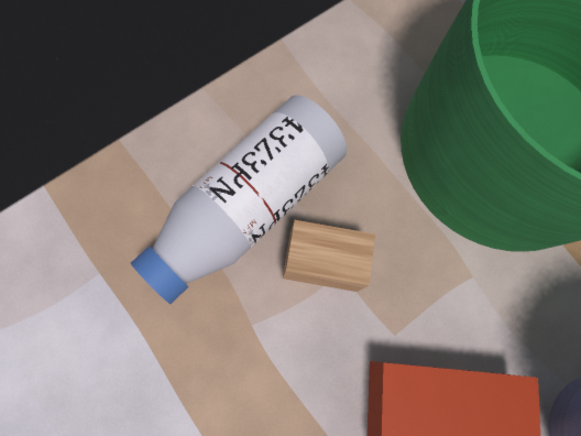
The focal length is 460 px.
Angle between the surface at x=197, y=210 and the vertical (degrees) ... 76
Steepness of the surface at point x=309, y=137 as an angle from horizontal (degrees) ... 16
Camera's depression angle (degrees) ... 73
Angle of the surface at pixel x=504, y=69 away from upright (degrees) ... 90
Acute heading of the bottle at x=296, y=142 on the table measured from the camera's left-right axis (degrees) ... 46
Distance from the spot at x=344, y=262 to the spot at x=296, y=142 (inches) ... 3
